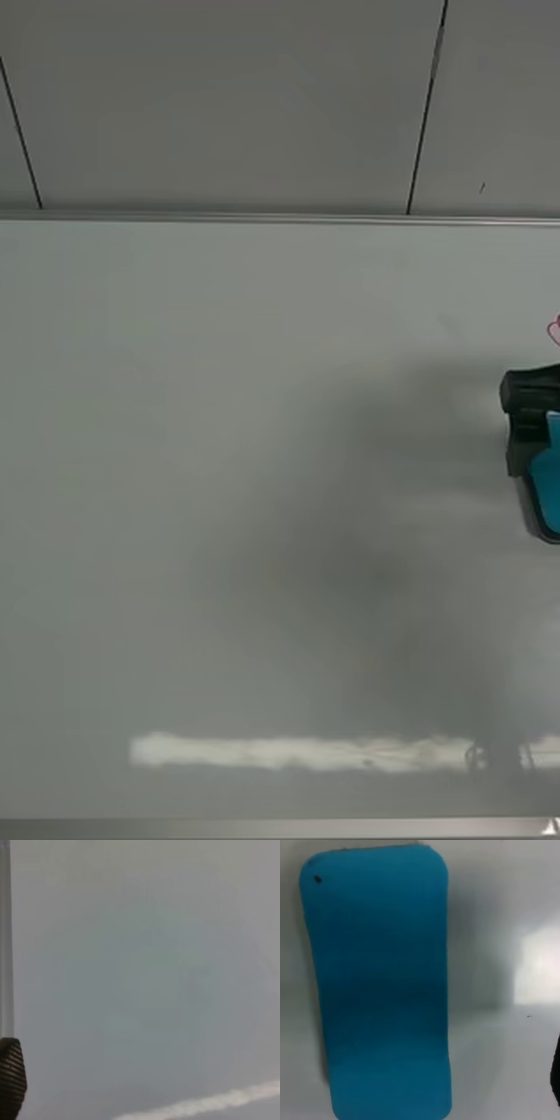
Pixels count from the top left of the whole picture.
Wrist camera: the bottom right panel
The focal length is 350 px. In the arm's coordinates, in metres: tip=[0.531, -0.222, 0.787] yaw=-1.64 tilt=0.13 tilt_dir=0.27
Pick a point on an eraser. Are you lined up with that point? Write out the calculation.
Eraser: pixel (380, 985)
Spot straight below the gripper: (409, 1050)
Offset right in the picture ≈ -0.011 m
Offset up in the picture ≈ 0.026 m
Picture right, in the arm's axes = (cos(yaw), sin(yaw)) = (cos(-1.64), sin(-1.64)) = (-0.069, -0.998)
Picture up, in the arm's axes = (-sin(yaw), cos(yaw)) = (0.998, -0.069)
Move = offset right · picture right + offset up · picture up = -0.011 · (-0.069, -0.998) + 0.026 · (0.998, -0.069) = (0.027, 0.009) m
Target = tip + move = (0.531, -0.222) + (0.027, 0.009) = (0.558, -0.213) m
Length of the move = √(0.027² + 0.009²) = 0.028 m
Lined up (within 0.02 m)? 0.028 ≥ 0.02, so no
